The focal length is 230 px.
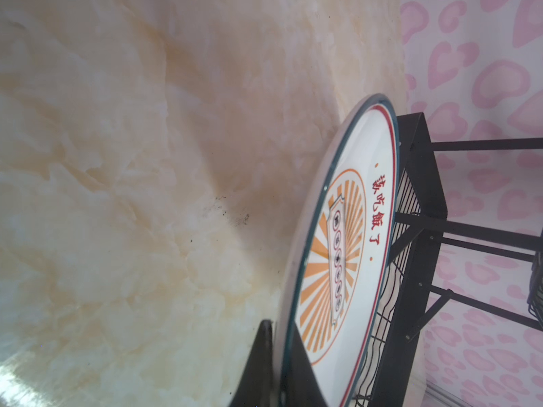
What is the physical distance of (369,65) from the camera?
34.5 centimetres

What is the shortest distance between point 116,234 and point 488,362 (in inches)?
37.79

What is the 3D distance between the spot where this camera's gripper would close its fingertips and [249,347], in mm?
169

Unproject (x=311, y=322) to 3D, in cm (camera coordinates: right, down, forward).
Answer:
(2.3, 6.4, 13.0)

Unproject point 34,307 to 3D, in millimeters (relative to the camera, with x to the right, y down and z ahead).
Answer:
(-132, 54, 130)

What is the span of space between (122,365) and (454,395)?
1.102 m

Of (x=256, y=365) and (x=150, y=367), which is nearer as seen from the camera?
(x=256, y=365)

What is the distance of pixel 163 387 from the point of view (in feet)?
0.598

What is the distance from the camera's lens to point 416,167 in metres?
0.401

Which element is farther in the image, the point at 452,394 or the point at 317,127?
the point at 452,394

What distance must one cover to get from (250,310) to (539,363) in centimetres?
79.3

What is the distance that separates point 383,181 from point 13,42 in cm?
24.0

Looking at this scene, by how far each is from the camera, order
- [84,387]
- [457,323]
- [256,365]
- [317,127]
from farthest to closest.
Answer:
[457,323] > [317,127] > [84,387] > [256,365]

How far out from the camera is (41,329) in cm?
13.3

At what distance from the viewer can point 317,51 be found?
26.3cm

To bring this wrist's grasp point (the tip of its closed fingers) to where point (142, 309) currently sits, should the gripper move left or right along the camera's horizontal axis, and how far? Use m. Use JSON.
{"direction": "left", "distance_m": 0.096}

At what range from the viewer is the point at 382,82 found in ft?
1.237

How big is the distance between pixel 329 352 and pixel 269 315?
3.90 inches

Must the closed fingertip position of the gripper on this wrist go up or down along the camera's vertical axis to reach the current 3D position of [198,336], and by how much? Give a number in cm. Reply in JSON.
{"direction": "down", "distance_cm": 5.7}

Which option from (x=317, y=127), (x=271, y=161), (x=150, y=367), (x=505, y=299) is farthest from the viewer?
(x=505, y=299)

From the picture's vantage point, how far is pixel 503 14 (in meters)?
0.342

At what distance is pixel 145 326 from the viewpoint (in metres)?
0.170

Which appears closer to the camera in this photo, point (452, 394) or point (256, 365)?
point (256, 365)

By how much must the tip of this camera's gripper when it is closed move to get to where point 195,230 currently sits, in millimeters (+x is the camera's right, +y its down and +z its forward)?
(-64, -30, 90)

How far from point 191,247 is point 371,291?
168mm

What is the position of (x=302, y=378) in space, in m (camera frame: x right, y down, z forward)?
(0.009, 0.046, 0.064)

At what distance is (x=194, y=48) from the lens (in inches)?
6.78
